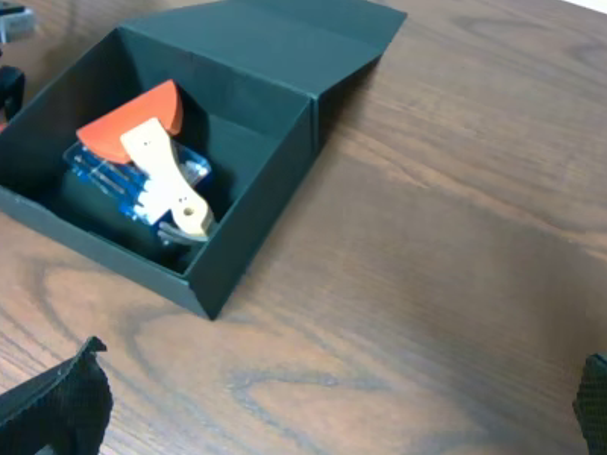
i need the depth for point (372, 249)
roughly 41.8 centimeters
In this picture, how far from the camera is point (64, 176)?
roughly 45.7 centimeters
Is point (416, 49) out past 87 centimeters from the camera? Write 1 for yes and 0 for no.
0
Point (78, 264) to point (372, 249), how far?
roughly 24.3 centimeters
